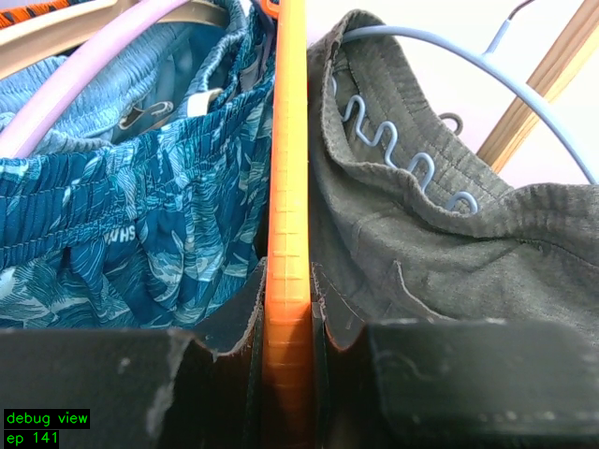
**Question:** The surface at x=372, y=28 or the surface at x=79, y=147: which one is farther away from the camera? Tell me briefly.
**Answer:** It's the surface at x=372, y=28.

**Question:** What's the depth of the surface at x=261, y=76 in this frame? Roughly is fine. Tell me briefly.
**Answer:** Roughly 311 millimetres.

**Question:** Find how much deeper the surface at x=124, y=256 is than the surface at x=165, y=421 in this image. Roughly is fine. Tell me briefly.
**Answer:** Looks like 172 millimetres.

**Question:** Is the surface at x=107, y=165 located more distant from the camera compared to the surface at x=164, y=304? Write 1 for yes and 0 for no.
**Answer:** 0

